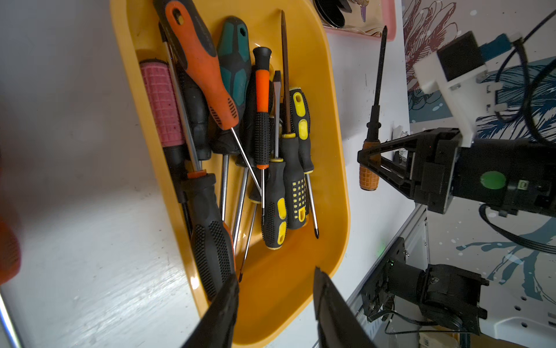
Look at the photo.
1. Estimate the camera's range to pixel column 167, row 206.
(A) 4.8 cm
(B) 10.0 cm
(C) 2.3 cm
B
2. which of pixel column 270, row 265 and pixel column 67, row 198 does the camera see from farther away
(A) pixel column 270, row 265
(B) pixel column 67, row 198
A
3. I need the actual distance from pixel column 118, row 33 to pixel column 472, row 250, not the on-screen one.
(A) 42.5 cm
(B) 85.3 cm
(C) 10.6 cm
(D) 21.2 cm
B
